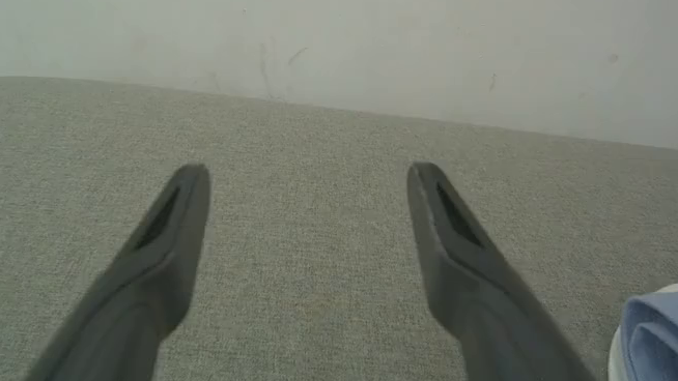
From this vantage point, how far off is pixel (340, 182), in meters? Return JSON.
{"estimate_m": 0.34}
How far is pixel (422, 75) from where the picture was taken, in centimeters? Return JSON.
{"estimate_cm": 59}
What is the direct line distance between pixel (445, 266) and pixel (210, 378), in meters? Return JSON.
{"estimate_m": 0.17}
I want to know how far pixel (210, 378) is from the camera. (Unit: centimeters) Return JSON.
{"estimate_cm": 22}
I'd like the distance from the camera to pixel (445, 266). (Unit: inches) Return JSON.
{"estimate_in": 3}
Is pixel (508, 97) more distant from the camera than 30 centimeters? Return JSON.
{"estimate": true}
